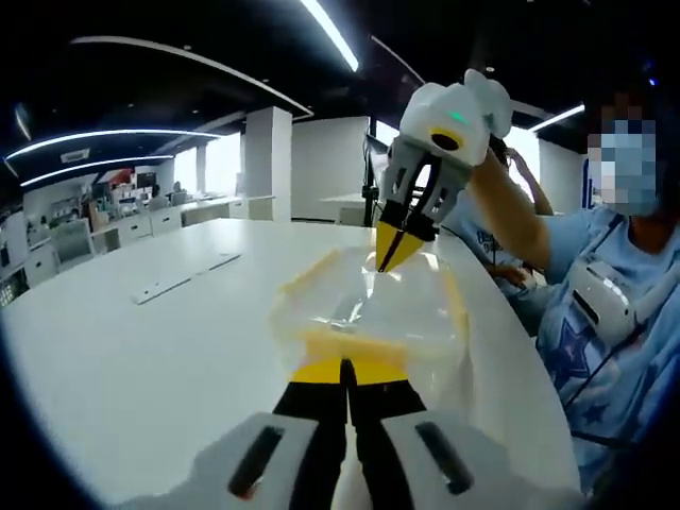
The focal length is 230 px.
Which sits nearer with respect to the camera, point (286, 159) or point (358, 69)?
point (358, 69)

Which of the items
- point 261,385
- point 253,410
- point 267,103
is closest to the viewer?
point 253,410

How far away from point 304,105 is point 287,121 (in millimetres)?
511

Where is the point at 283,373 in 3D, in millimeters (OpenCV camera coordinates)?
(-59, 112, 182)

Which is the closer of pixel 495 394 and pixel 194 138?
pixel 495 394

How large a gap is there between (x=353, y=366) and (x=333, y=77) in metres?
4.074

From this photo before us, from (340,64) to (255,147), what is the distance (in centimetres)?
243.1

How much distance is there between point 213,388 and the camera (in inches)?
5.84

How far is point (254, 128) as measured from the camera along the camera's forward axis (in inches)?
152.45

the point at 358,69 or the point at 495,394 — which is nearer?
the point at 495,394

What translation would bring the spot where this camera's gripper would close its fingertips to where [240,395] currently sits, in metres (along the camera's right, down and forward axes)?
(-0.088, 0.071, 0.024)

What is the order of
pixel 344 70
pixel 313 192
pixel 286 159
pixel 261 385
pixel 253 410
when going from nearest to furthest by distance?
pixel 253 410, pixel 261 385, pixel 344 70, pixel 286 159, pixel 313 192

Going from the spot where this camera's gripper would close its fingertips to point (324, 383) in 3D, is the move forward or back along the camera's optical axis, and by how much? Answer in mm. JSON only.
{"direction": "back", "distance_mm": 47}

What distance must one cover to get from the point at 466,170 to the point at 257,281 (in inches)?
14.11

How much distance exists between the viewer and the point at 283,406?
60 millimetres

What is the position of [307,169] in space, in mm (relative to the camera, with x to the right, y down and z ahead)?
(-885, -1934, 4856)

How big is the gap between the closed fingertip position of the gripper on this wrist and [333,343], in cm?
0.7

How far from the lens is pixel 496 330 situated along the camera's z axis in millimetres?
232

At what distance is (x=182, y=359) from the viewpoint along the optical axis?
17.1 centimetres

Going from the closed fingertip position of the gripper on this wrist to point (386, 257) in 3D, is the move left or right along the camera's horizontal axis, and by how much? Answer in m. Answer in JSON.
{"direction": "right", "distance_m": 0.041}

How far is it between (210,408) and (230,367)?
5.5cm

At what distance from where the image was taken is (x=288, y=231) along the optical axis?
0.783 m

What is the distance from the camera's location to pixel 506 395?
0.135 meters

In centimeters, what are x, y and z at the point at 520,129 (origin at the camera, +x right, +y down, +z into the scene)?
(335.9, -240.3, 282.3)

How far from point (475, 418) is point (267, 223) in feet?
3.106

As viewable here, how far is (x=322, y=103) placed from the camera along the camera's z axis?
395.7 cm

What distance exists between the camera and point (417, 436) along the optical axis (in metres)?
0.044
